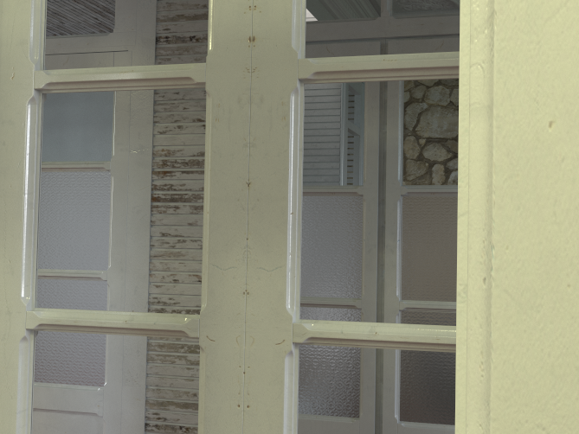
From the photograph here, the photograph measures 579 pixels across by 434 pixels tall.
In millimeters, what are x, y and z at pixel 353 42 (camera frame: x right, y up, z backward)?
(236, 642, -2809)

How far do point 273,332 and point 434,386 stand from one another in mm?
1566

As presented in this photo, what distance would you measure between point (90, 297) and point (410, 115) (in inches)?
57.4

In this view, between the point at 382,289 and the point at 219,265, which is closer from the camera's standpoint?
the point at 219,265

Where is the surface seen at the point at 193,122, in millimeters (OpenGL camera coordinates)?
(-372, 369, -3010)

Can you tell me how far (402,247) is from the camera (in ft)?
8.97

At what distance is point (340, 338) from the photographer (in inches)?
48.6

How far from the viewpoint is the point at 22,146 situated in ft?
4.70

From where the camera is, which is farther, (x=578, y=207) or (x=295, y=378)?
(x=295, y=378)

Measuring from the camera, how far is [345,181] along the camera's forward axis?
2.81 m

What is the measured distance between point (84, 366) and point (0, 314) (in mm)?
1756

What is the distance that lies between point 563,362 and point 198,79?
1082 mm

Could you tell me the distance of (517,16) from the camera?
1.11 feet

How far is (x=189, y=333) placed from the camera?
1.32 m

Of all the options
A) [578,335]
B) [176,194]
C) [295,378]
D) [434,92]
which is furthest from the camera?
[176,194]

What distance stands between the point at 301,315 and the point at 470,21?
2528 mm

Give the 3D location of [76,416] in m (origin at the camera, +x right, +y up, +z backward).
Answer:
(-0.85, -0.80, -3.12)

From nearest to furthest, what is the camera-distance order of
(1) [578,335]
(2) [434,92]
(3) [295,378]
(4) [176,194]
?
(1) [578,335], (3) [295,378], (2) [434,92], (4) [176,194]

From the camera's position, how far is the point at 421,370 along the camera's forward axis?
270 cm

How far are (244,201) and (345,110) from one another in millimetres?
1596

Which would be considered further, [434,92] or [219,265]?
[434,92]

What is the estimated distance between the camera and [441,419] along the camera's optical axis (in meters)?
2.67

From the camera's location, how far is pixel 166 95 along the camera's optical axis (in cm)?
304
